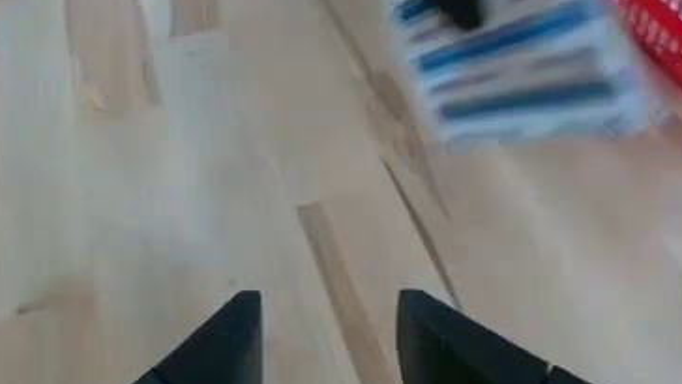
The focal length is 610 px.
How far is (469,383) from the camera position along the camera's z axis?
81 mm

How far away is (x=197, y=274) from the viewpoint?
0.241 metres

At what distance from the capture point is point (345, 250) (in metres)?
0.248

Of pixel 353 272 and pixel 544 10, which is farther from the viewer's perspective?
pixel 353 272

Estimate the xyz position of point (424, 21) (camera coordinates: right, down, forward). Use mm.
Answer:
(23, -48, 176)

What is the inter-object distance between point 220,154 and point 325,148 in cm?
4.8

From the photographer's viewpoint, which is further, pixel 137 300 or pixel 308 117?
pixel 308 117

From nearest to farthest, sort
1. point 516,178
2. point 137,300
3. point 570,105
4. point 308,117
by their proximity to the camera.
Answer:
point 570,105 < point 137,300 < point 516,178 < point 308,117

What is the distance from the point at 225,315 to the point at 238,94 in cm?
22.3

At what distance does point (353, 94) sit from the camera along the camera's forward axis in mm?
300

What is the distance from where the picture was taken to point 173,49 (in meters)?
0.324

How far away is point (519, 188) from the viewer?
0.868 feet

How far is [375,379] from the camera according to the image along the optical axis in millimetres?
215

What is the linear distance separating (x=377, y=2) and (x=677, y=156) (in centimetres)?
16.6

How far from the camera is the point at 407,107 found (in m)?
0.294

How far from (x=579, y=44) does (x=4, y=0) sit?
342 millimetres

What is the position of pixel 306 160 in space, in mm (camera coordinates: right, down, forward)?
(-16, -14, 276)

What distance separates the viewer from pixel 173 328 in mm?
227

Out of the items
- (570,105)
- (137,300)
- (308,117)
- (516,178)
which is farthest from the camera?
(308,117)

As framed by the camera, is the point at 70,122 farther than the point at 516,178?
Yes

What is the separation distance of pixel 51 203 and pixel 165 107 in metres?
0.072

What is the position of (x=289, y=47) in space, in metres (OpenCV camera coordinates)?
(-0.028, -0.075, 0.321)

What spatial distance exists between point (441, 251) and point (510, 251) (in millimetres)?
27
